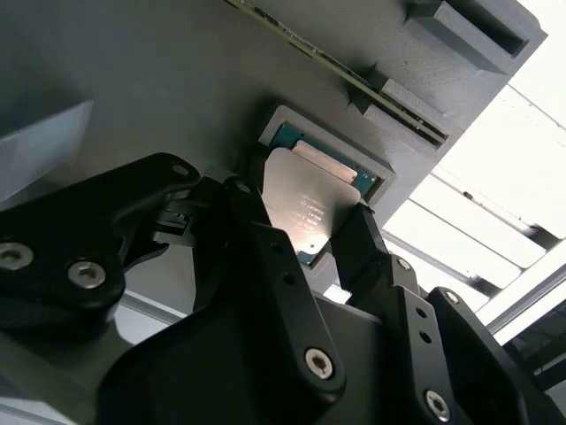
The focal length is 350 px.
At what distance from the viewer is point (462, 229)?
0.181 m

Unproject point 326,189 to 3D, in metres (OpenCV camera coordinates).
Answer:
(0.018, -0.008, 0.142)

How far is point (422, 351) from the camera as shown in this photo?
0.077m

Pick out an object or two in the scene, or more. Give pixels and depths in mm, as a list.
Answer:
- cpu [305,199]: 143 mm

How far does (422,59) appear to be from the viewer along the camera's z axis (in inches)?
5.30

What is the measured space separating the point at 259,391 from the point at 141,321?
7.03 inches

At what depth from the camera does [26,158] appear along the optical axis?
12.2 centimetres

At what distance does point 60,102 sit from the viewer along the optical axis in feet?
0.448

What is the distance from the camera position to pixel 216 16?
129 millimetres

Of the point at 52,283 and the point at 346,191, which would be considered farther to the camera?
the point at 346,191

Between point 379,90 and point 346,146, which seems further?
point 346,146

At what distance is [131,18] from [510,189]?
183 mm

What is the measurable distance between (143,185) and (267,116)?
0.219 ft

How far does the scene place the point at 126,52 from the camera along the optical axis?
13.6 centimetres

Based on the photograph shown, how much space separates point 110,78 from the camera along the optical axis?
0.461ft

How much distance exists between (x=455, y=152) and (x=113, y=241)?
0.148m

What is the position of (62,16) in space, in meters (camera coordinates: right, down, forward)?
(-0.083, -0.073, 0.130)

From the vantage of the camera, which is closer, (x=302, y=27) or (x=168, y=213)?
(x=168, y=213)
